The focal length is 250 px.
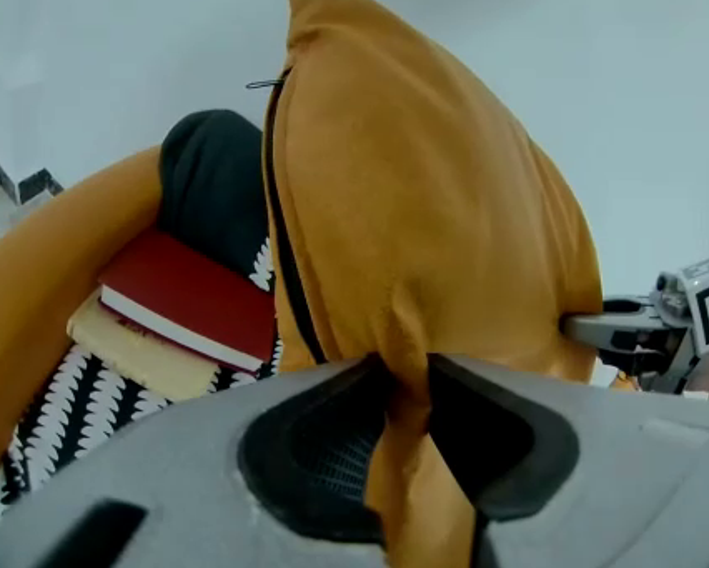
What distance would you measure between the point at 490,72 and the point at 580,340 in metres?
0.455

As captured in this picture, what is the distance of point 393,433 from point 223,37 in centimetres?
57.3

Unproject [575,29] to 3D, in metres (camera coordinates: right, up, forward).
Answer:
(0.398, 0.467, 0.201)

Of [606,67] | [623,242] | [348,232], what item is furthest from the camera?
[623,242]

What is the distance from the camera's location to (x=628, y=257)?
530 millimetres

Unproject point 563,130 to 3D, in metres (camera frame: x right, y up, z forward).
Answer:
(0.428, 0.307, 0.344)

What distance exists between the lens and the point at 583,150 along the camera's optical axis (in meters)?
0.359

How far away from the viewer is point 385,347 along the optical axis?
0.108 meters

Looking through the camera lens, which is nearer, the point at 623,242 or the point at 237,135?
the point at 237,135

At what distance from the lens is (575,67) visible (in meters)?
0.252

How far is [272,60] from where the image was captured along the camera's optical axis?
327 mm

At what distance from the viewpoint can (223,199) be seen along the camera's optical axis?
1.360ft

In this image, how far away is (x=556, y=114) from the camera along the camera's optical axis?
0.325 m

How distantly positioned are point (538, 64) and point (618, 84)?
0.226 meters

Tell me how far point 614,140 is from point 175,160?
0.921m

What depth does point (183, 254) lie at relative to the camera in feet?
1.340

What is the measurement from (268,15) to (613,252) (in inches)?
41.40

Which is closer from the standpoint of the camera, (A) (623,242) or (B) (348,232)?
(B) (348,232)

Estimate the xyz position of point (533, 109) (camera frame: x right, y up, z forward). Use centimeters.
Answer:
(34.0, 33.2, 33.0)

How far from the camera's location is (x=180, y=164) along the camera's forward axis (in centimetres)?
37.2

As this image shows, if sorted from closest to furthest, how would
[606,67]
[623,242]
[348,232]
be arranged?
1. [348,232]
2. [606,67]
3. [623,242]

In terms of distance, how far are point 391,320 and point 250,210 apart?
15.99 inches

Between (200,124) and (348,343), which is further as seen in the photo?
(200,124)
